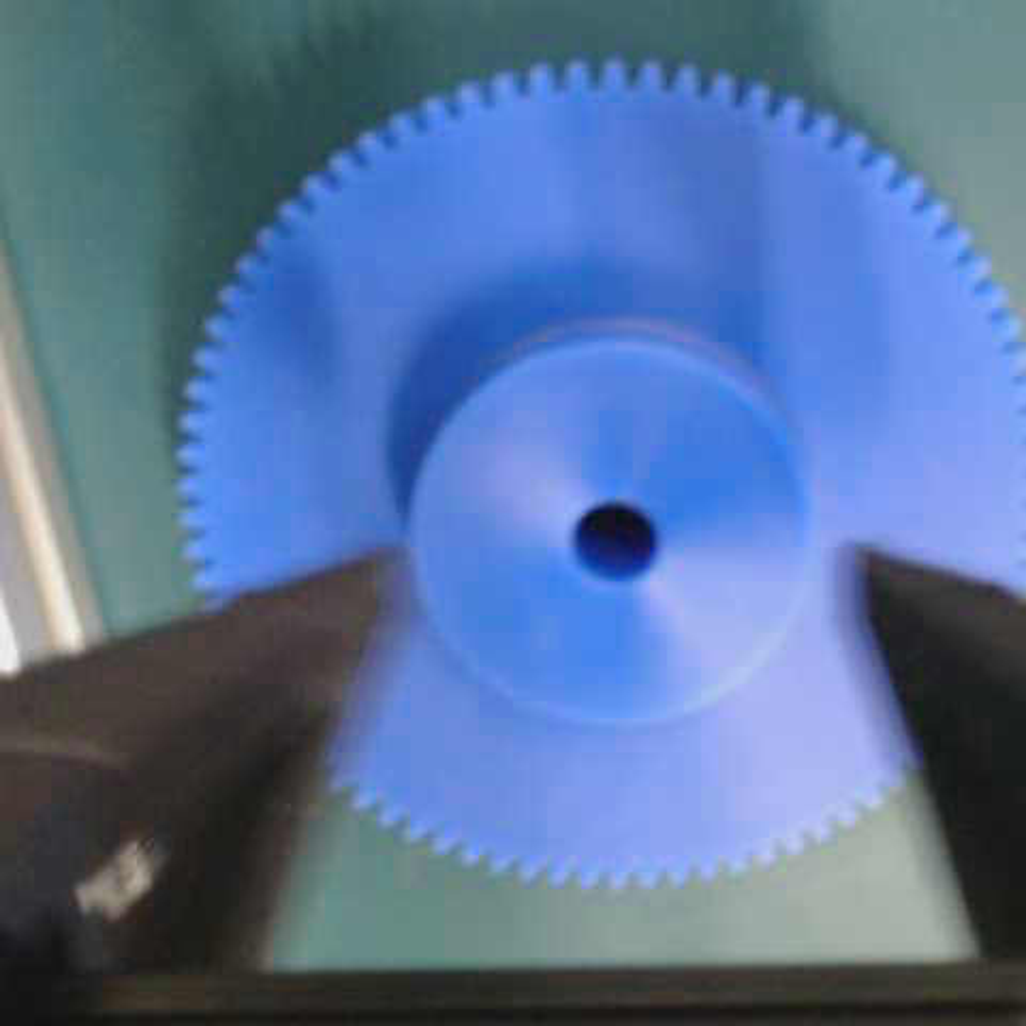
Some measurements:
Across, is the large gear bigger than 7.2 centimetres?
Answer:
yes
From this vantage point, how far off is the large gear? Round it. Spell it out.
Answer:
nineteen centimetres
